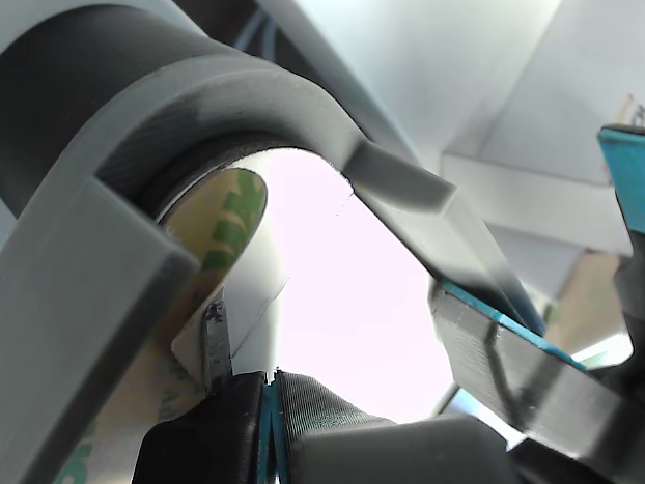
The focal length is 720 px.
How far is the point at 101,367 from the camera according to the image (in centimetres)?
8.0

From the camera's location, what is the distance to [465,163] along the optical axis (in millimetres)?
330

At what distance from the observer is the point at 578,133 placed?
0.325 m

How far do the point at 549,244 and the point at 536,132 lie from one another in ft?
0.188

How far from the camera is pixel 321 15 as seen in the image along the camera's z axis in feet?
0.791

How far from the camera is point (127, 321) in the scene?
80 mm

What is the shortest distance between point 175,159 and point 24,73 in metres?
0.043

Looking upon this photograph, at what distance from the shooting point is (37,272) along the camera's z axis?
0.290ft

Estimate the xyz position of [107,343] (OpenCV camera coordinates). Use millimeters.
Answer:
(-25, 12, 80)

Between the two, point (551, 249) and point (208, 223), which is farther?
point (551, 249)

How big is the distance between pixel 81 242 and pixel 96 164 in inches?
0.48

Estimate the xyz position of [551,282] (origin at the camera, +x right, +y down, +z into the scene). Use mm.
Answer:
(106, 19, 319)

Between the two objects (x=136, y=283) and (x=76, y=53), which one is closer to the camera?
(x=136, y=283)

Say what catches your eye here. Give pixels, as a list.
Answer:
- film (247, 297)

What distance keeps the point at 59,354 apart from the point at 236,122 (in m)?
0.045

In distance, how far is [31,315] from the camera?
0.086 metres

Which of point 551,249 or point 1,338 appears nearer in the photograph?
point 1,338

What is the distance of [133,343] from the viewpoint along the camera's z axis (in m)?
0.082
